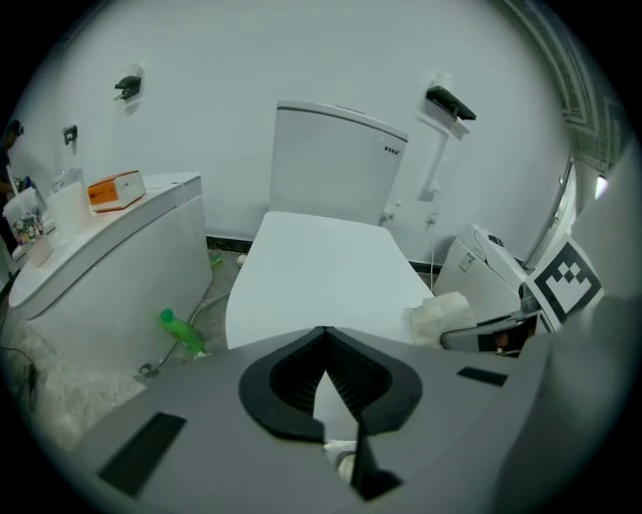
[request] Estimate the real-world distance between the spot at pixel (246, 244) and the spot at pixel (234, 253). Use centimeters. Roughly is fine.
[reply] 10
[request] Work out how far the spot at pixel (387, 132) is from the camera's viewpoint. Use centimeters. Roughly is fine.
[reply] 31
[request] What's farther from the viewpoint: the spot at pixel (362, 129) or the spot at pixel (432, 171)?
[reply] spot at pixel (432, 171)
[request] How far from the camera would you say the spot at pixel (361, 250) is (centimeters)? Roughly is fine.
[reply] 33
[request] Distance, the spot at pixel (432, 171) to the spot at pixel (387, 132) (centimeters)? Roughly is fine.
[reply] 57
